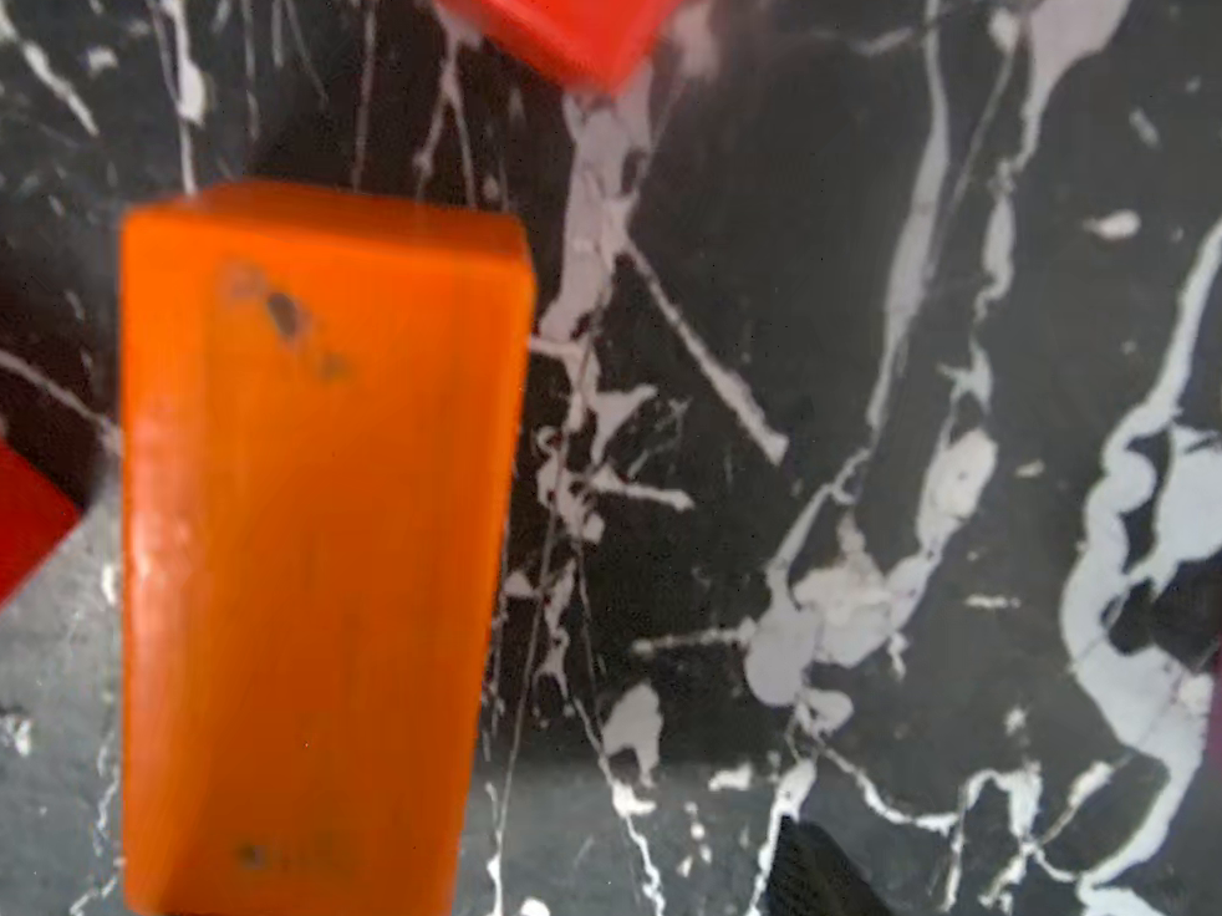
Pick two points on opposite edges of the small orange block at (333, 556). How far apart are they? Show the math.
Physical span ≈ 2.9 cm
Edges: (124, 546), (498, 564)
Span in the image = √((498 - 124)² + (564 - 546)²) = 374 px
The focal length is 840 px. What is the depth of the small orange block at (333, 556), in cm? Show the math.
Depth = focal length · physical span / span in the image = 840 · 2.9 / 374 = 6.5 cm
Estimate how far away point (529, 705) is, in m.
0.106
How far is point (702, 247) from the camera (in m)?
0.091
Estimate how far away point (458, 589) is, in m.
0.066
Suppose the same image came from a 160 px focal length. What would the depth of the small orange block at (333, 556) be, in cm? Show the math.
Depth = focal length · physical span / span in the image = 160 · 2.9 / 374 = 1.2 cm
